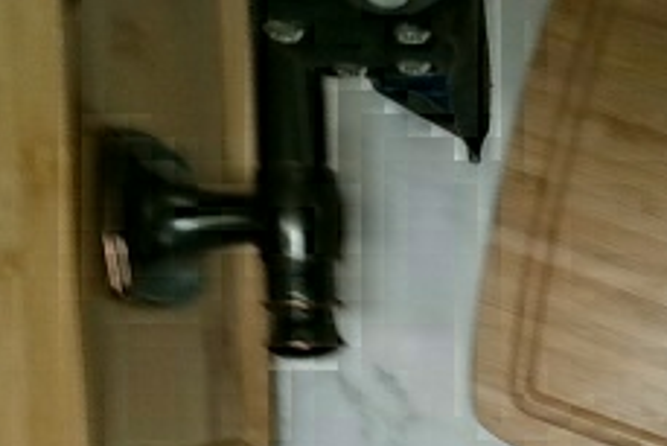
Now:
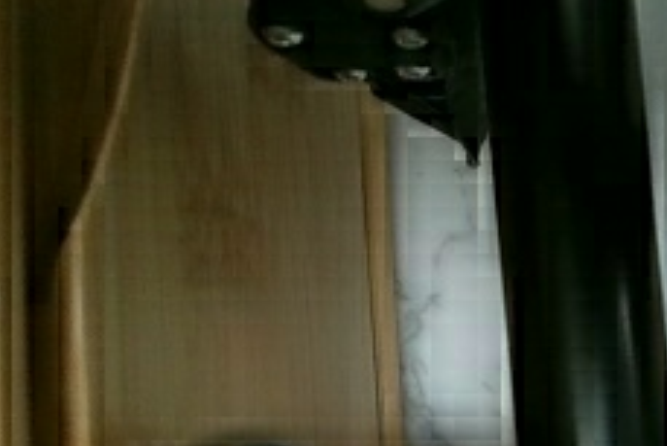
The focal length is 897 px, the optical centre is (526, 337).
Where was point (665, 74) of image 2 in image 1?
out of view
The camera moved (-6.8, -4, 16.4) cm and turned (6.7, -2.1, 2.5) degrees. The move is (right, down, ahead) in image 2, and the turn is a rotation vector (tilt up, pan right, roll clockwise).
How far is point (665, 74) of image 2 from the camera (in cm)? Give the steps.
In image 1: out of view, so can't triangulate
Depth ≈ 20.8 cm
